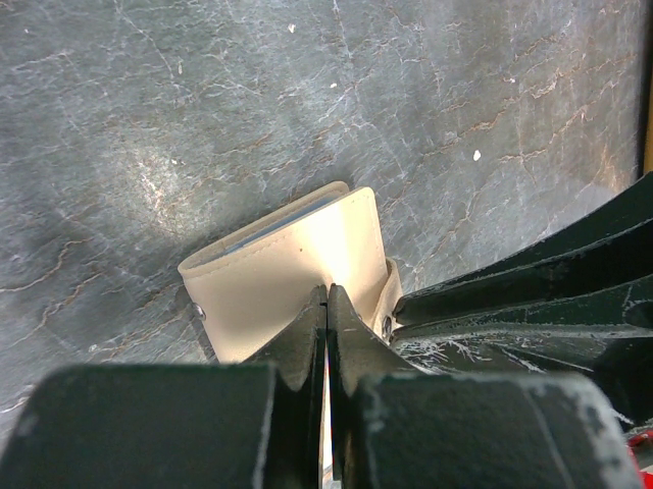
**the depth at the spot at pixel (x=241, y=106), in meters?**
0.134m.

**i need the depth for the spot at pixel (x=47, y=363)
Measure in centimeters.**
11.1cm.

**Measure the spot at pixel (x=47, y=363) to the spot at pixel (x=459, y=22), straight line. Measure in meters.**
0.223m.

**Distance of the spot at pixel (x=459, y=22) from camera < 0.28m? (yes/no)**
Yes.

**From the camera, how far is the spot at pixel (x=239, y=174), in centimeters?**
13.8cm.

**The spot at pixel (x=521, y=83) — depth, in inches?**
9.9in.

